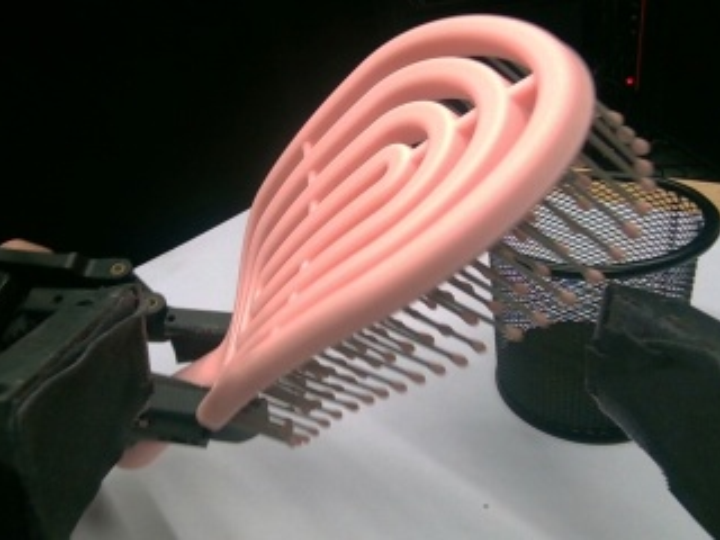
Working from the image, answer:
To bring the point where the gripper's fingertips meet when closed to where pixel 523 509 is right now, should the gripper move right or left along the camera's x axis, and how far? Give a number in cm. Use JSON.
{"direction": "right", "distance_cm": 6.8}

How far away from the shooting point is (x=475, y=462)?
0.763 ft

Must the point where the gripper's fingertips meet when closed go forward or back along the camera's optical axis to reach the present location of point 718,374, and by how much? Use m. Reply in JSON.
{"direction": "back", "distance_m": 0.044}

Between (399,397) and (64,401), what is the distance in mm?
228

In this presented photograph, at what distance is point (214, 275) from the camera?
1.412ft

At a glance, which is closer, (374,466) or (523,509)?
(523,509)

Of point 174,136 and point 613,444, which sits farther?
point 174,136

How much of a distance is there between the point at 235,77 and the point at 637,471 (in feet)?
3.52

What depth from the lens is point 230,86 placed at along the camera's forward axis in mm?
1068

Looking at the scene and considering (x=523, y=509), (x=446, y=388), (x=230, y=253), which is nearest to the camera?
(x=523, y=509)

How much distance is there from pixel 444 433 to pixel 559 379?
6.3cm

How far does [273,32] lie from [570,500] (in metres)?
1.13

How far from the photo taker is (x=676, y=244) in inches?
8.08

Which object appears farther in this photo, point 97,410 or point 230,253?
point 230,253

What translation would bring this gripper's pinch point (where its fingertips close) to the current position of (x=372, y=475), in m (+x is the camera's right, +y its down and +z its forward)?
(0.005, 0.090, 0.122)

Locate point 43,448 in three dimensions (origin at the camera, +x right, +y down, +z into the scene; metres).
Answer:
(-0.039, 0.022, 0.057)

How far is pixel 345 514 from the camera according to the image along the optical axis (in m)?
0.22

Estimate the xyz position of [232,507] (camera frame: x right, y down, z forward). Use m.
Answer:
(-0.062, 0.115, 0.232)

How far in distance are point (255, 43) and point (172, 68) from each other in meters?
0.20

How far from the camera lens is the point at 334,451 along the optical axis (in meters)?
0.25

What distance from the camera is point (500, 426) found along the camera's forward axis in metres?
0.25

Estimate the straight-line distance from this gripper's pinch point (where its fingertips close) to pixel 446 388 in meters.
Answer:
0.18

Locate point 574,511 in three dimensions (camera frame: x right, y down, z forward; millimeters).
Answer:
(88, 99, 206)

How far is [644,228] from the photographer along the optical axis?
0.711 ft

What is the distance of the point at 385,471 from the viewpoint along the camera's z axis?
0.24 metres

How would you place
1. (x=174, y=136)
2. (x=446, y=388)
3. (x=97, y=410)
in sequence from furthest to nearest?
(x=174, y=136), (x=446, y=388), (x=97, y=410)
